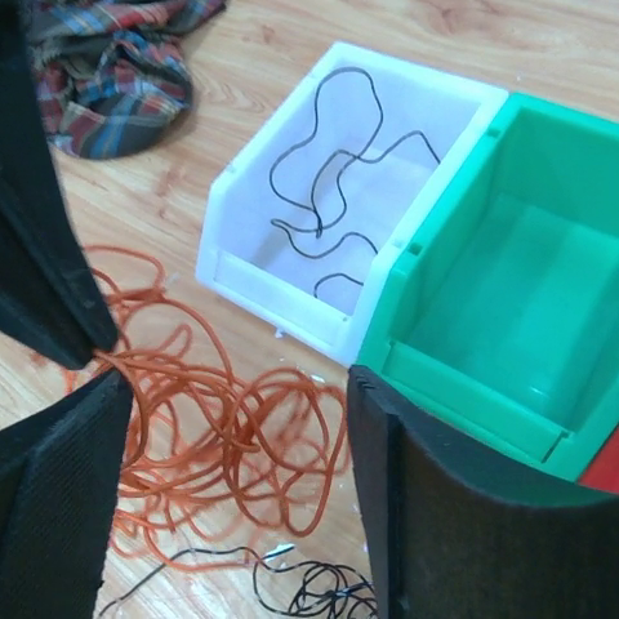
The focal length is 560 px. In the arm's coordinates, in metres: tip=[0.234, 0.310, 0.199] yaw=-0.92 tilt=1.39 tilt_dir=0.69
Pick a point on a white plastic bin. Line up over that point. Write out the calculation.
White plastic bin: pixel (437, 103)
Going straight down, the gripper lands at: (315, 507)
Gap right in the image ≈ 0.093 m
Gap up in the image ≈ 0.222 m
Image right, in the arm's axes = (cos(yaw), sin(yaw)) = (cos(-0.92), sin(-0.92)) = (0.606, -0.796)
Image up, in the arm's axes = (-sin(yaw), cos(yaw)) = (0.796, 0.606)
Move = gap right × image right + gap up × image up = 0.093 × (0.606, -0.796) + 0.222 × (0.796, 0.606) = (0.233, 0.061) m
New position = tip + move = (0.234, 0.310) + (0.233, 0.061) = (0.467, 0.371) m
Distance to move = √(0.233² + 0.061²) = 0.241 m
Lined up before moving (within 0.02 m)? 0.241 ≥ 0.02, so no
